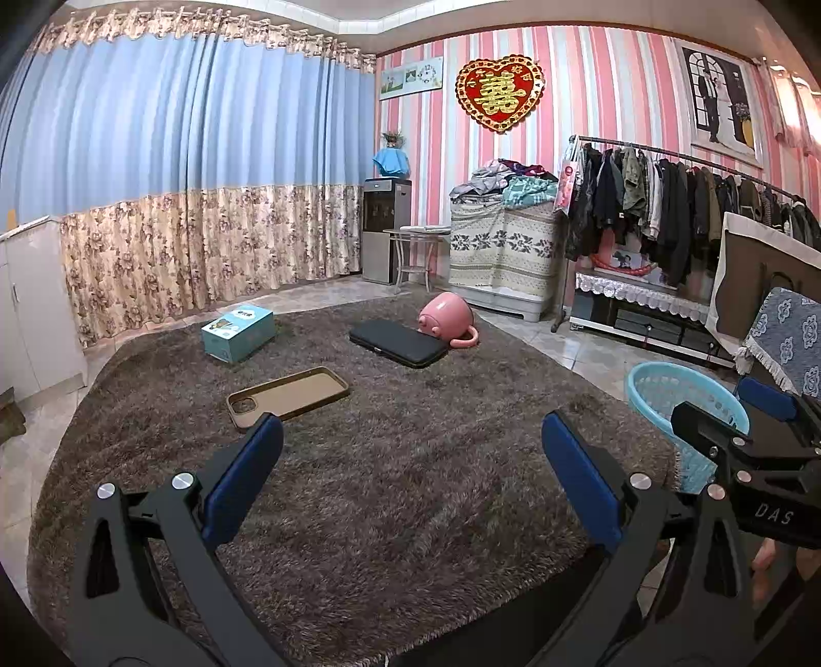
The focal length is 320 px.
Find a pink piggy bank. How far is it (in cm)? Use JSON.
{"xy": [446, 318], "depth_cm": 49.5}
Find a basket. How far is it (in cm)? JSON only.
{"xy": [657, 388], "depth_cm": 45.0}
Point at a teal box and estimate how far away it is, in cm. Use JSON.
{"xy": [232, 336], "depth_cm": 41.1}
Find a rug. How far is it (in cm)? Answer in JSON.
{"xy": [411, 503], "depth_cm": 22.7}
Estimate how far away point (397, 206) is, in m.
2.801
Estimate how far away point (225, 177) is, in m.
1.926
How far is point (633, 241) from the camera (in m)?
1.830
